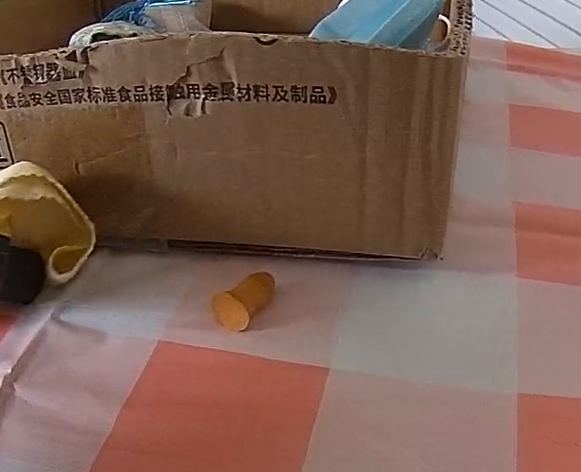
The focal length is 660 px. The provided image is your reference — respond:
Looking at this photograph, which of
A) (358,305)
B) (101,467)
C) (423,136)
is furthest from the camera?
(358,305)

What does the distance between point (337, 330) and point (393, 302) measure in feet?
0.08

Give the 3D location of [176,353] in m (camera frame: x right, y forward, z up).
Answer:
(-0.036, 0.204, -0.035)

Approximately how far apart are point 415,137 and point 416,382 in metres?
0.07

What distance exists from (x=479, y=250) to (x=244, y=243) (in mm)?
86

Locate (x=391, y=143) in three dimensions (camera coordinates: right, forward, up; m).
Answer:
(0.030, 0.203, 0.029)

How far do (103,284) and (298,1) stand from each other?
0.874ft

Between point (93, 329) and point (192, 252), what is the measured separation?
0.160 ft

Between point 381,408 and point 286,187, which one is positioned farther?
point 286,187

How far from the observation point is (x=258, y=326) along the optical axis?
213 millimetres

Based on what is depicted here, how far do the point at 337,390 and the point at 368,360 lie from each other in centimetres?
1.6

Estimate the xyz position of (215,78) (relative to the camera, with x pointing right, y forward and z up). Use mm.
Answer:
(-24, 202, 49)

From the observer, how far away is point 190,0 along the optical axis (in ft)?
1.27

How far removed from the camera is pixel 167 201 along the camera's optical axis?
0.23 m

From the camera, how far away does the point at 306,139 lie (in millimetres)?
208

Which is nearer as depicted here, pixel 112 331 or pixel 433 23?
pixel 112 331

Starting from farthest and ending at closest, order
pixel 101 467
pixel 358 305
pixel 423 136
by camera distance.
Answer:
pixel 358 305 → pixel 423 136 → pixel 101 467

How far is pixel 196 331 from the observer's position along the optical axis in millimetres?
211

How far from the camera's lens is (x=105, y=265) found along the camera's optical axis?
240 millimetres

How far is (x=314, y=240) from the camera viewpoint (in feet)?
0.75

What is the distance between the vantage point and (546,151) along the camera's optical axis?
0.32m

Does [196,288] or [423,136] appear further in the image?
[196,288]

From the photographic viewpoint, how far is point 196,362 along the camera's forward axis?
0.20 metres
